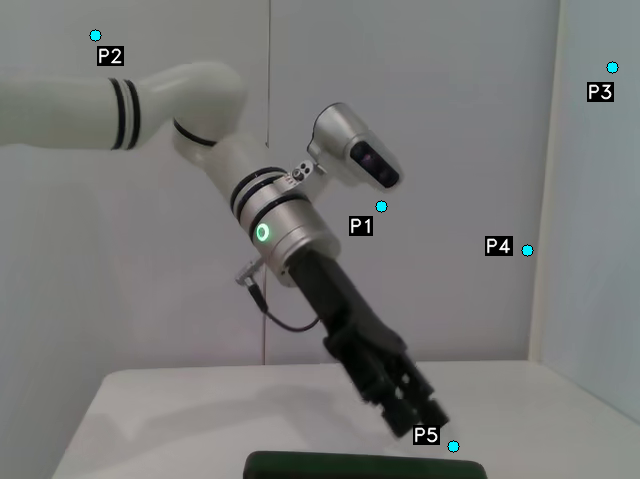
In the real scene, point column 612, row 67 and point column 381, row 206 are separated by 317 mm, point to point.
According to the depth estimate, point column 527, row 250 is 856 mm from the camera.
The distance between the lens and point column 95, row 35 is 709 mm.
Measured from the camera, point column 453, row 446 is 594 mm away.
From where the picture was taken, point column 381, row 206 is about 807 mm away.
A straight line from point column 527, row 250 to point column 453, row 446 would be 359 mm long.
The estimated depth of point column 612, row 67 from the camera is 710 mm.
